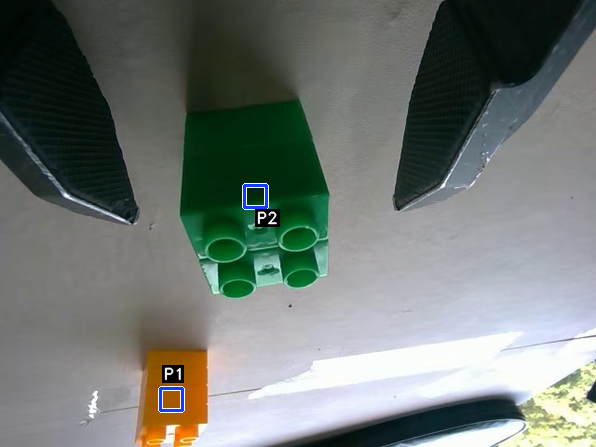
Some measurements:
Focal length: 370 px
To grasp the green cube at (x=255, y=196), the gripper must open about 3.6 centimeters.
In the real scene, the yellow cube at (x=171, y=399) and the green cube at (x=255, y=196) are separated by 16.8 centimeters, point to point.
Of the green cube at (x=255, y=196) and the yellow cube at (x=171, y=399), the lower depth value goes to the green cube.
